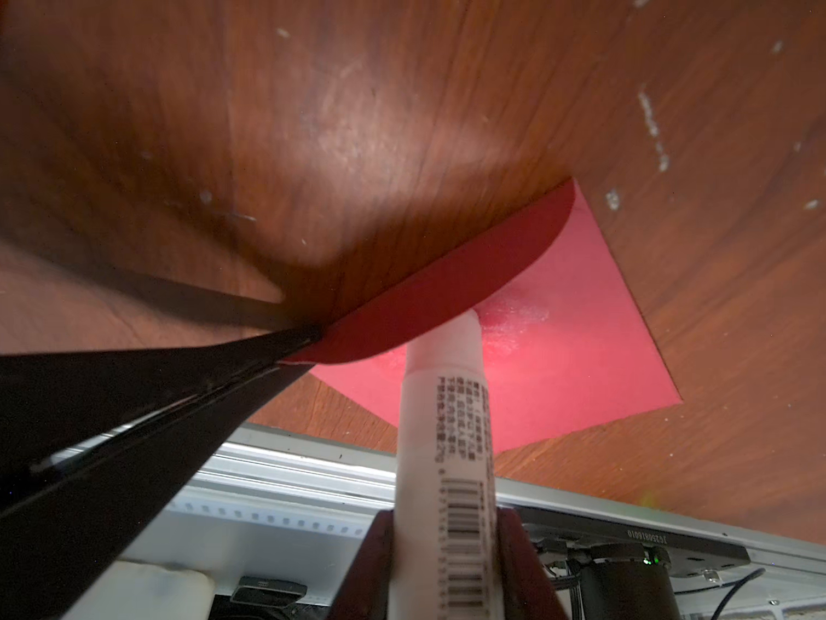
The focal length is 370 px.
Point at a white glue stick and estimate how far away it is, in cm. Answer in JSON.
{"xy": [444, 592], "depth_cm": 6.9}
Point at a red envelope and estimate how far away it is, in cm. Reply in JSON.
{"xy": [575, 368], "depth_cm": 13.4}
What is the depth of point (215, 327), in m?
0.126
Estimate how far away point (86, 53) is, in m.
0.069
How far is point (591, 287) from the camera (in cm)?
10.6
